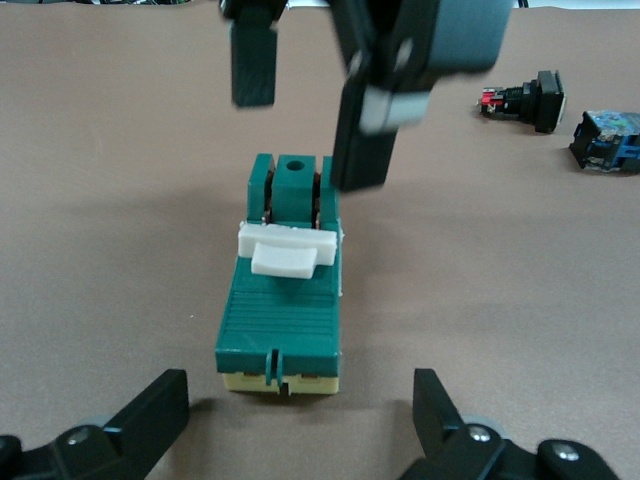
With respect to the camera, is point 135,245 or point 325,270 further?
point 135,245

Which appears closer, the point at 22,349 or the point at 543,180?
the point at 22,349

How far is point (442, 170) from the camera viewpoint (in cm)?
27.2

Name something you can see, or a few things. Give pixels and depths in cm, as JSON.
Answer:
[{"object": "white lever", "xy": [285, 251], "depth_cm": 14.6}, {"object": "load switch", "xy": [282, 303], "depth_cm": 14.7}]

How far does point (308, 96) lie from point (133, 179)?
0.590 ft

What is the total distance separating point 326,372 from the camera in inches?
5.39

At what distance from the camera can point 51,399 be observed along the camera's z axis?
0.148 m

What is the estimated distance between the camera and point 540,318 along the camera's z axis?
0.589ft

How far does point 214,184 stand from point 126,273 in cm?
8.5

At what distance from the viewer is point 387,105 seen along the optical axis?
127 millimetres

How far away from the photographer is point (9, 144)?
28.9 cm

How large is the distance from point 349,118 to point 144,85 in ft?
1.054

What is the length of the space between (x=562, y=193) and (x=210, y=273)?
228mm

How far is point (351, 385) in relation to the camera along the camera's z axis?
155 millimetres

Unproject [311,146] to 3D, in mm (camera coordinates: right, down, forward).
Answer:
(-9, -74, 294)

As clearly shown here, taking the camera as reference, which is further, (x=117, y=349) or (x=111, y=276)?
(x=111, y=276)

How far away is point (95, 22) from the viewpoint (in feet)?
1.762

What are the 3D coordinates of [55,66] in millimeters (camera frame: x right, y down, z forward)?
(-285, -190, 409)
